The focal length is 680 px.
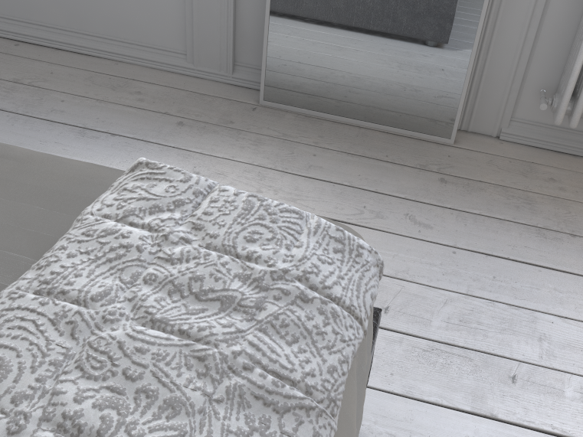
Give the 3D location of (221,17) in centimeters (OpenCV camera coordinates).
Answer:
(-24, -68, 229)

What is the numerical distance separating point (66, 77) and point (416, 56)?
119cm

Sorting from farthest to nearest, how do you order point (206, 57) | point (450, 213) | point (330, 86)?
point (206, 57) > point (330, 86) > point (450, 213)

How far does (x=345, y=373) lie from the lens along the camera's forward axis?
75 cm

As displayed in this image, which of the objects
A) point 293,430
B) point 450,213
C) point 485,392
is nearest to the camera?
point 293,430

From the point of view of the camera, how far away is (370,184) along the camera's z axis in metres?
1.99

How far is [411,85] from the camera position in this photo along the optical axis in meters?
2.14

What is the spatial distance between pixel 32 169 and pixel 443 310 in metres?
0.98

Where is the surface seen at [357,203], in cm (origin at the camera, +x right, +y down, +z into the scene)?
(19, -4, 191)

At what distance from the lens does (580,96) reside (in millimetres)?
1993

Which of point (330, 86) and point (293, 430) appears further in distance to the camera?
point (330, 86)

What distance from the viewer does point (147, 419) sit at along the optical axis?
0.63m

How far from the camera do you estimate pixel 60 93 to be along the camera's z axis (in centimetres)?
228

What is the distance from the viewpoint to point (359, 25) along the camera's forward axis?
208 cm

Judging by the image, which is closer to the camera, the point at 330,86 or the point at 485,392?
the point at 485,392

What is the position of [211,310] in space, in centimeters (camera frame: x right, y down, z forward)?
(-9, 10, 76)

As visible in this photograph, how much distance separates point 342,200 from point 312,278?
1.11m

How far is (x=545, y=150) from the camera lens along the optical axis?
7.28 ft

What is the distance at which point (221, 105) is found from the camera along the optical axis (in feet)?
7.52

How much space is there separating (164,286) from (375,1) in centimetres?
151

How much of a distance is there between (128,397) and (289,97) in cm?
173

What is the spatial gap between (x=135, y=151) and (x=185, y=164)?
16cm

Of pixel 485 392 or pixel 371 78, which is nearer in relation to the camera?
pixel 485 392
